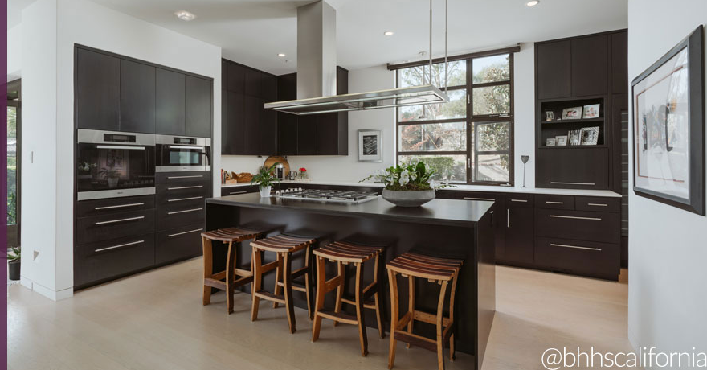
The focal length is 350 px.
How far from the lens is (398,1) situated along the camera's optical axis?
11.2 ft

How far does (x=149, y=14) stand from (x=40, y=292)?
2.98 m

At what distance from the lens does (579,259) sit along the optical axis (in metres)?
3.81

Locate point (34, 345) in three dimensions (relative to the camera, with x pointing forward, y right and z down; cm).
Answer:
(235, -216, 108)

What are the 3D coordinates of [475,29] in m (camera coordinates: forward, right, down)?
(4.08, 1.43, -1.82)

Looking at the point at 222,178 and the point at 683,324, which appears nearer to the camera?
the point at 683,324

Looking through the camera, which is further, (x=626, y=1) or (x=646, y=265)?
(x=626, y=1)

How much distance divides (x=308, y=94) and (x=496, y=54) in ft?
9.42

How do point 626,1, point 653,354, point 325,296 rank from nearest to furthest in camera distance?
1. point 653,354
2. point 325,296
3. point 626,1

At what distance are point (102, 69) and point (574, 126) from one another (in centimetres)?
541

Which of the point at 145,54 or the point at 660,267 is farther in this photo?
the point at 145,54

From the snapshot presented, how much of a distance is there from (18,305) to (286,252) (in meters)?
2.60

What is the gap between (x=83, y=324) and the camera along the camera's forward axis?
105 inches

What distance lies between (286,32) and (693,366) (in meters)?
4.39

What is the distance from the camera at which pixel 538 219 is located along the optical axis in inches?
158

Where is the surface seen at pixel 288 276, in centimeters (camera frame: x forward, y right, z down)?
(252, -47, 66)

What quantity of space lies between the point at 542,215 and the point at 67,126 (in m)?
4.95

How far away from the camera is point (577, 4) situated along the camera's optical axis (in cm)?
342

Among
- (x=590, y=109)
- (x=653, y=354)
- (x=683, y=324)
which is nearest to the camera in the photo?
(x=683, y=324)

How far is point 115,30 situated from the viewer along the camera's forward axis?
11.8 ft

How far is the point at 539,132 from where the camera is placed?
4504 mm

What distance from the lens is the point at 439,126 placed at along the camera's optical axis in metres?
5.30

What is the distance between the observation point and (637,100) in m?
2.16
